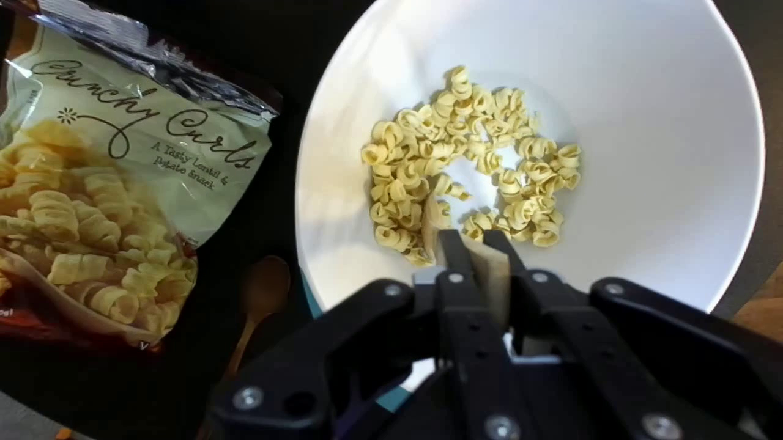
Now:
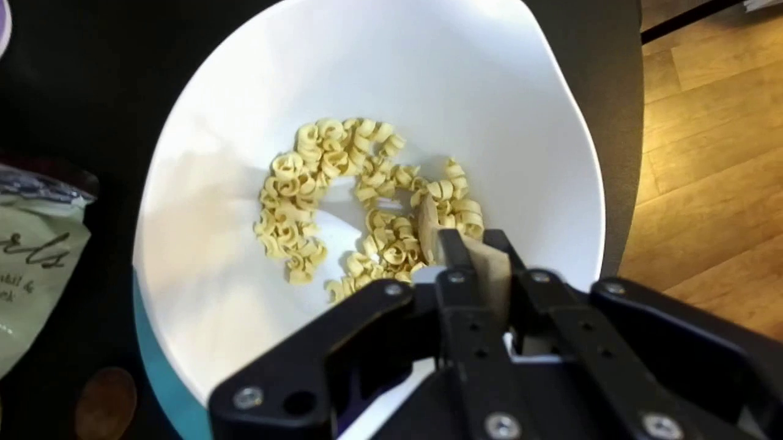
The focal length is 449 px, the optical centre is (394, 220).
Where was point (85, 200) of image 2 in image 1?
[271, 114]
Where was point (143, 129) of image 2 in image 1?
[321, 52]
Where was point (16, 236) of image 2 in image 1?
[219, 138]
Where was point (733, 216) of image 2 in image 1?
out of view
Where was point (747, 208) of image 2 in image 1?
out of view
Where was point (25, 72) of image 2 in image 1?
out of view
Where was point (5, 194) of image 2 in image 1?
[213, 100]
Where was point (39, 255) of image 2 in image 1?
[234, 156]
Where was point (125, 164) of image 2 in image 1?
[302, 84]
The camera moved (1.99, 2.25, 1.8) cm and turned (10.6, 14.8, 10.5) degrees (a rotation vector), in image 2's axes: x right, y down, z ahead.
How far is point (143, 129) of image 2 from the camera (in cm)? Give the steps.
Match in image 1: (321, 52)
Lens distortion: small
Corrected for the turn = (321, 52) rotated by (-10.6, -14.8, -10.5) degrees = (177, 159)
Shift in x = 177 − 143 = 34 px
Pixels from centre = 177 − 394 = -217 px
Depth = (focal length × move right − pixels from centre × move ahead) / shift = (449 × 1.99 − (-217) × 1.8) / 34 = (893.51 − (-390.6)) / 34 = 1284.11 / 34 = 37.8 cm
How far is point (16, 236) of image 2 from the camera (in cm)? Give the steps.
Match in image 1: (219, 138)
Lens distortion: small
Corrected for the turn = (219, 138) rotated by (-10.6, -14.8, -10.5) degrees = (63, 265)
Shift in x = 63 − 16 = 47 px
Pixels from centre = 63 − 394 = -331 px
Depth = (focal length × move right − pixels from centre × move ahead) / shift = (449 × 1.99 − (-331) × 1.8) / 47 = (893.51 − (-595.8)) / 47 = 1489.31 / 47 = 31.7 cm
